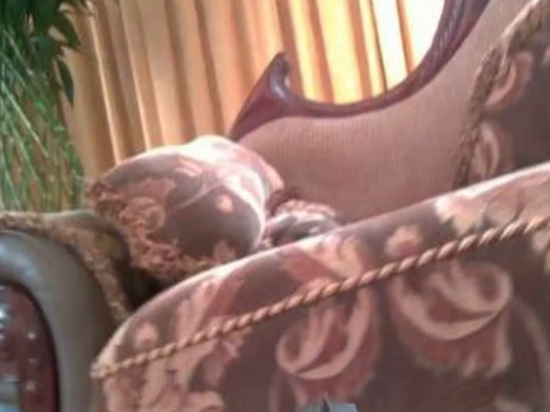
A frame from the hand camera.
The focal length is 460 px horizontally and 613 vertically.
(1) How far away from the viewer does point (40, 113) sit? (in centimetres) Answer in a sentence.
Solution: From where the picture was taken, point (40, 113) is about 186.9 centimeters away.
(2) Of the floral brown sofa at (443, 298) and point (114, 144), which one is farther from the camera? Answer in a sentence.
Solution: Measured from the camera, the farther of point (114, 144) and the floral brown sofa at (443, 298) is point (114, 144).
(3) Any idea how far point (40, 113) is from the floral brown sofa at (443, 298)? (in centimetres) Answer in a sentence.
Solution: The estimated distance from the floral brown sofa at (443, 298) to point (40, 113) is 179.0 centimeters.
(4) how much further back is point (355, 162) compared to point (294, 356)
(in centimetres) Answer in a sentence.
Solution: How much farther point (355, 162) is than point (294, 356) from the camera: 86.4 centimeters.
